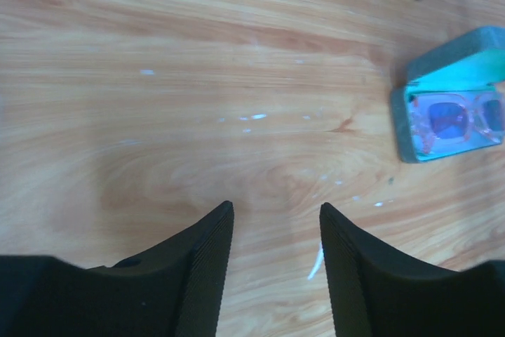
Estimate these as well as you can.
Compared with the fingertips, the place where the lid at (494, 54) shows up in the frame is higher.
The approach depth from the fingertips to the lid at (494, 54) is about 12 centimeters.
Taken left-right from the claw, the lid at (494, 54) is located 15 centimeters to the right.
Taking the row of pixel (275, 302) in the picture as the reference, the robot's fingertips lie above it.
